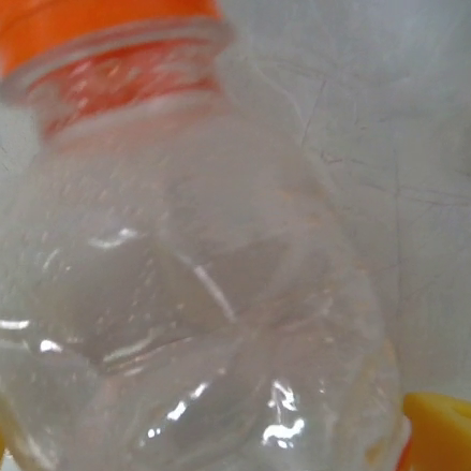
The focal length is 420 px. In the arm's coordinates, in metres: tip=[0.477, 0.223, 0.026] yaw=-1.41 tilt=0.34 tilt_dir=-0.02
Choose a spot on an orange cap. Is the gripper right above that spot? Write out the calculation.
Orange cap: pixel (96, 24)
Going straight down, the gripper lands at: (199, 417)
Error right in the picture ≈ -0.019 m
Error up in the picture ≈ 0.081 m
Picture right, in the arm's axes = (cos(yaw), sin(yaw)) = (cos(-1.41), sin(-1.41)) = (0.160, -0.987)
Picture up, in the arm's axes = (-sin(yaw), cos(yaw)) = (0.987, 0.160)
Move = error right × picture right + error up × picture up = -0.019 × (0.160, -0.987) + 0.081 × (0.987, 0.160) = (0.077, 0.032) m
Goal = tip + move = (0.477, 0.223) + (0.077, 0.032) = (0.554, 0.255) m
Distance to move = √(0.077² + 0.032²) = 0.083 m
Lined up (within 0.02 m)? 0.083 ≥ 0.02, so no
